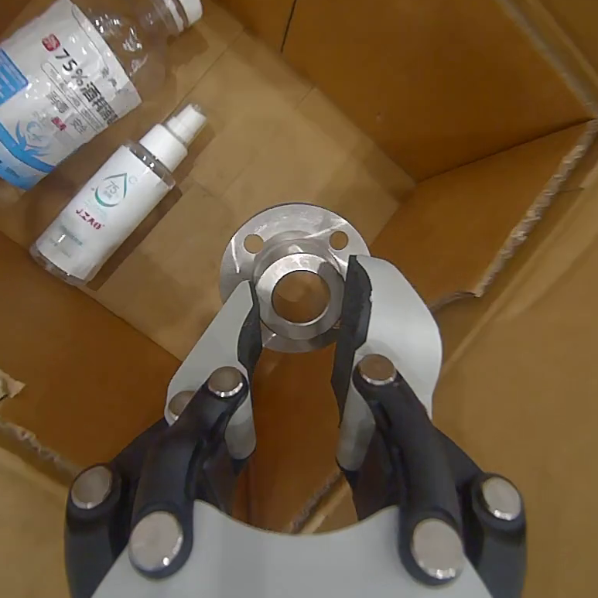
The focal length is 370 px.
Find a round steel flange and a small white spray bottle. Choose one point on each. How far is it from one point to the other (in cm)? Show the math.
Round steel flange: pixel (285, 240), depth ≈ 12.2 cm
Small white spray bottle: pixel (134, 177), depth ≈ 22.9 cm
Difference in the image plane ≈ 11.3 cm
Depth difference = 22.9 - 12.2 = 10.7 cm
Distance = sqrt(difference in the image plane^2 + depth difference^2) = sqrt(11.3^2 + 10.7^2) = 15.6 cm
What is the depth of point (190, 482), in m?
0.067
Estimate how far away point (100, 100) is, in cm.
20.9
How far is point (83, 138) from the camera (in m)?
0.221
